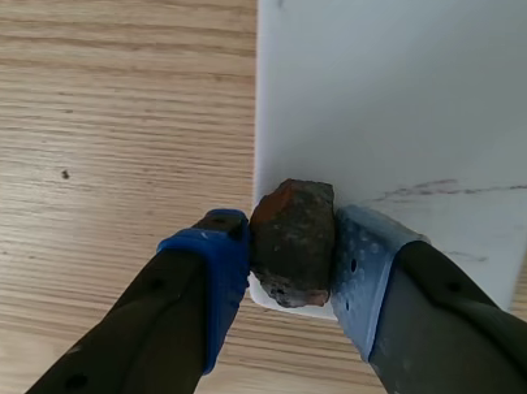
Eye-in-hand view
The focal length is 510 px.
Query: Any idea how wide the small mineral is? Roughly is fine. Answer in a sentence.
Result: I'd put it at 21 millimetres.
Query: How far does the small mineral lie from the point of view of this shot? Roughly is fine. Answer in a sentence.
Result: That's 124 millimetres.
